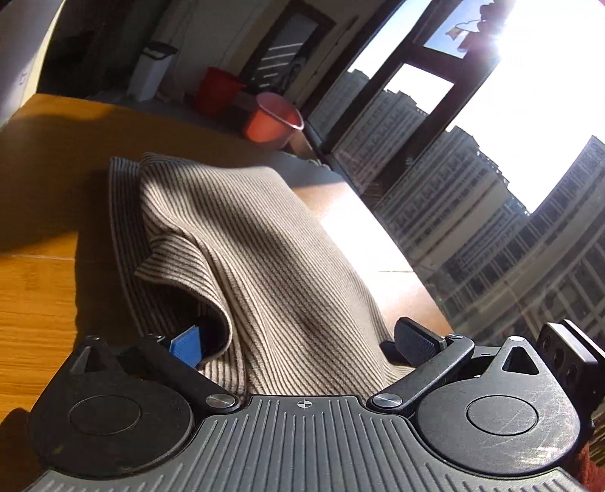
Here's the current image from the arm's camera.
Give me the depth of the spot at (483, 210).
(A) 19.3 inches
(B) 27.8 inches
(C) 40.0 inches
(C) 40.0 inches
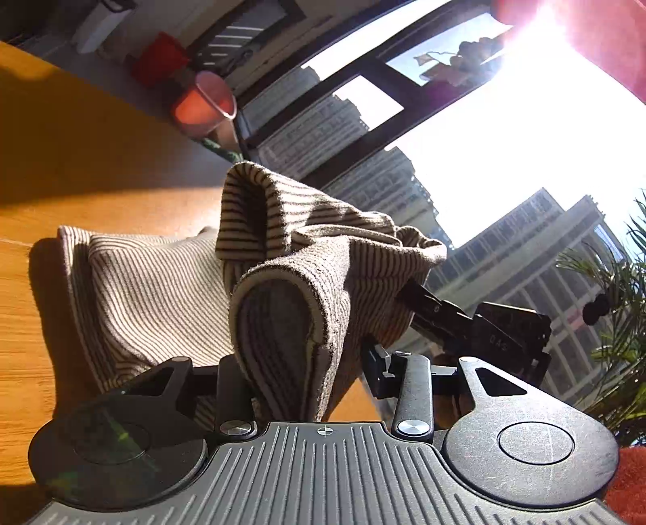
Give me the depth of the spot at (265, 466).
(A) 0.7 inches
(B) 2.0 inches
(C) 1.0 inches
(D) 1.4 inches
(B) 2.0 inches
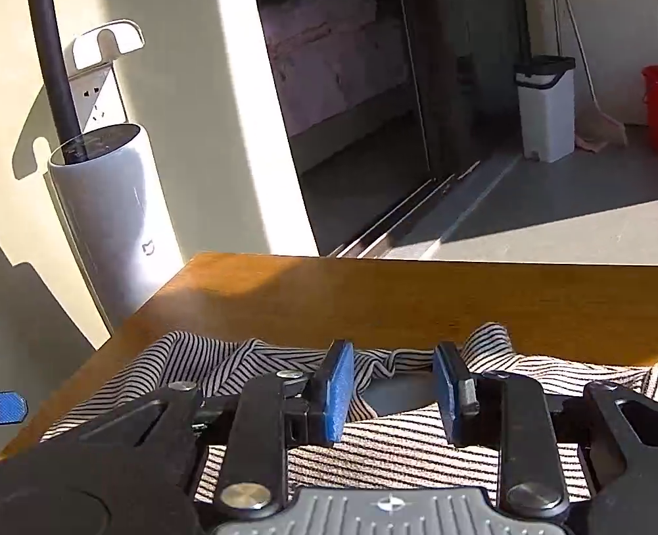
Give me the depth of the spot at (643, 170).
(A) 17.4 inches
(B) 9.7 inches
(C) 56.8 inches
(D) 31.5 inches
(C) 56.8 inches
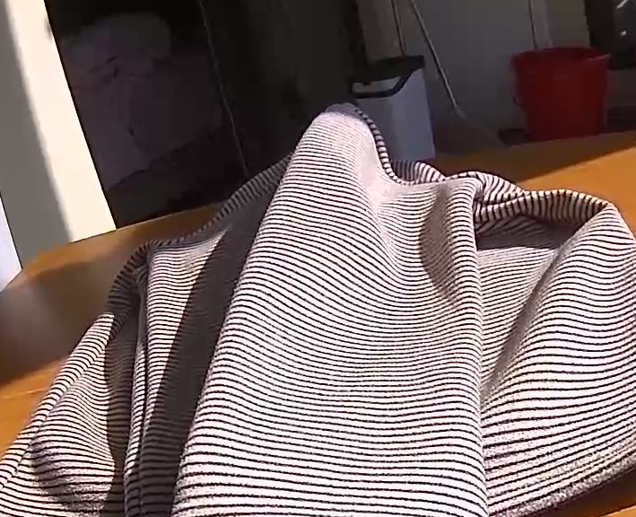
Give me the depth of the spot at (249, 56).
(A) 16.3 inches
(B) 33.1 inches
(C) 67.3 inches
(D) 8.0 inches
(C) 67.3 inches
